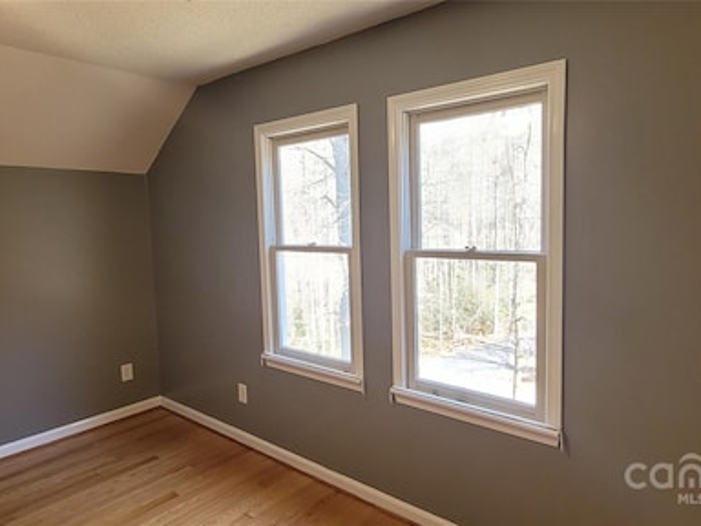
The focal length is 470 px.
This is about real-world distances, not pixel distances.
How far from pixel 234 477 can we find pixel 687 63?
2.81 m

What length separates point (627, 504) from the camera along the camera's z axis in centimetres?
164

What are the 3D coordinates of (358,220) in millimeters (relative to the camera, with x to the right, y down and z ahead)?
(44, -210, 2326)

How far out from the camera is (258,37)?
228 cm

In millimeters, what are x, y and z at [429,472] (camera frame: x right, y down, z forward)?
(368, 960, 2168)

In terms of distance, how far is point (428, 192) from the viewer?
215 centimetres

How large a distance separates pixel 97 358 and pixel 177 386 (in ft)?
1.95

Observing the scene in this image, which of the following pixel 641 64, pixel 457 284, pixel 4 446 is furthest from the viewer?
pixel 4 446

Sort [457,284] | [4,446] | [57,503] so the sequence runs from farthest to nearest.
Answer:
[4,446] → [57,503] → [457,284]

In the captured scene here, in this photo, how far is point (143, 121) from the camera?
3.21 m

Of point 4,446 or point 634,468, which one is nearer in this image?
point 634,468

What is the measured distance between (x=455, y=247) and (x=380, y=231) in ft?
1.22

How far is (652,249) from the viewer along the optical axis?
5.02 feet

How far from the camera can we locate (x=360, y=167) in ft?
7.51

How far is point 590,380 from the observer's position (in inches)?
67.1

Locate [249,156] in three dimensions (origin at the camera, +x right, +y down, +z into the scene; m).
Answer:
(-0.60, -0.63, 2.83)

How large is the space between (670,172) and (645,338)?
21.7 inches

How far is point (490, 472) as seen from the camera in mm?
1970

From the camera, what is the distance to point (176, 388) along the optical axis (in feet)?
12.1

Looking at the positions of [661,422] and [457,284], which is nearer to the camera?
[661,422]

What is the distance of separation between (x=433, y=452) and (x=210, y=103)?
95.9 inches

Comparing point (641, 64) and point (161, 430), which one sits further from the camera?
point (161, 430)

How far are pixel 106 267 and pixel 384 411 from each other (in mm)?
2373
